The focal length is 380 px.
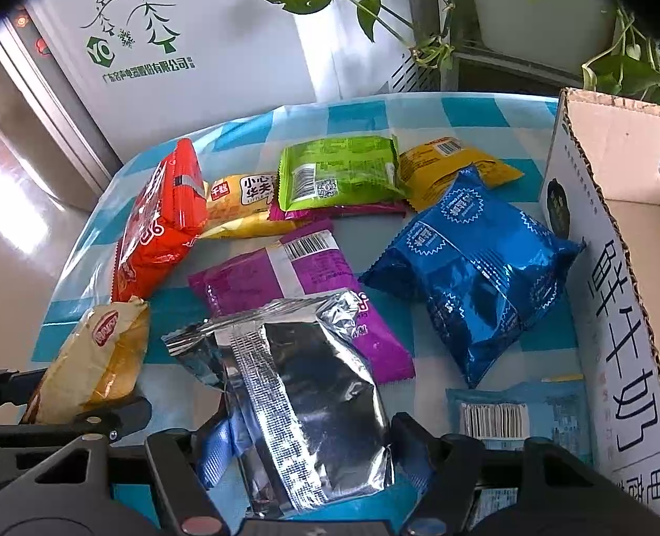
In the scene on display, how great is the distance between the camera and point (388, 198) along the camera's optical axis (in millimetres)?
235

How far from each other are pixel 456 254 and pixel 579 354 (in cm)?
8.7

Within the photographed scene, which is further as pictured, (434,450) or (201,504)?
(434,450)

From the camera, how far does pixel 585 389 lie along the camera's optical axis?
0.149 m

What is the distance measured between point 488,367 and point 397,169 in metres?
0.131

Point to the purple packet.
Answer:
(306, 290)

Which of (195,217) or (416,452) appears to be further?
(195,217)

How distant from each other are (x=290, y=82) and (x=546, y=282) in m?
0.307

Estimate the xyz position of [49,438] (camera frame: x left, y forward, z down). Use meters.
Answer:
(0.110, 0.112, 0.064)

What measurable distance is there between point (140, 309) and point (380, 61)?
0.415 meters

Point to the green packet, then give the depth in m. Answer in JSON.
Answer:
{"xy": [338, 175], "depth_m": 0.233}

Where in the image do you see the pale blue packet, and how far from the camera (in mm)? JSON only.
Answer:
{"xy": [515, 416], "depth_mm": 143}

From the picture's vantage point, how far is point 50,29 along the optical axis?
0.415 m

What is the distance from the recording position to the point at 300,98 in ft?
1.209

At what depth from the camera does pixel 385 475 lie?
10.6 cm

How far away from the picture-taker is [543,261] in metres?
0.153

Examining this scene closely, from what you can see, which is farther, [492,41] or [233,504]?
[492,41]

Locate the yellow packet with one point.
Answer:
[453, 164]

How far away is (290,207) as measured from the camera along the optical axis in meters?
0.229

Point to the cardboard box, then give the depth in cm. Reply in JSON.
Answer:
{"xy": [641, 248], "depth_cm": 18.2}

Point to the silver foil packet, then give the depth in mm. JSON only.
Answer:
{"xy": [296, 395], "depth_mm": 112}

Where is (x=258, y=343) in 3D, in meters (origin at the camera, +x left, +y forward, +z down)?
(0.022, 0.116, 0.023)

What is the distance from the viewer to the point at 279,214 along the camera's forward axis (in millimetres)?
241
